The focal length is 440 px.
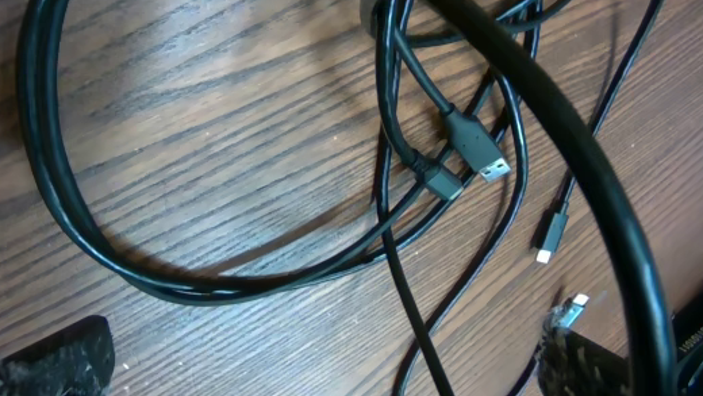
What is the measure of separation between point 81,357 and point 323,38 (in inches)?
4.47

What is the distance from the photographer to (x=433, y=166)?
180 mm

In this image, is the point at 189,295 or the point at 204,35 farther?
the point at 189,295

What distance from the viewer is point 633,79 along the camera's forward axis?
24.0cm

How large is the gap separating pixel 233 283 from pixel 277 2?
10.1cm

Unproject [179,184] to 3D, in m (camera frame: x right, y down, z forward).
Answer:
(-0.056, -0.004, 0.141)

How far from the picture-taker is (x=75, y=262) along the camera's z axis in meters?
0.134

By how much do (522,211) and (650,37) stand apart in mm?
113

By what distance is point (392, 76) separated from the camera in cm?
14.7

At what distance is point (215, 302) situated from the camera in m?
0.161

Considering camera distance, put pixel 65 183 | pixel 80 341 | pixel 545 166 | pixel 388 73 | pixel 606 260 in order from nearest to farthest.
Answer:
pixel 80 341 → pixel 65 183 → pixel 388 73 → pixel 545 166 → pixel 606 260

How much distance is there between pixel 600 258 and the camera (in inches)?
11.82

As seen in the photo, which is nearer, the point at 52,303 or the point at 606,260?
the point at 52,303

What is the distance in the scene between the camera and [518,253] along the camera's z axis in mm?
252

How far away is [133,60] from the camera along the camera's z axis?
0.395 ft

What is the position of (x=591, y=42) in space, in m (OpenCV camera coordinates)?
(0.115, -0.074, 0.212)

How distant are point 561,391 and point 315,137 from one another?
4.23 inches
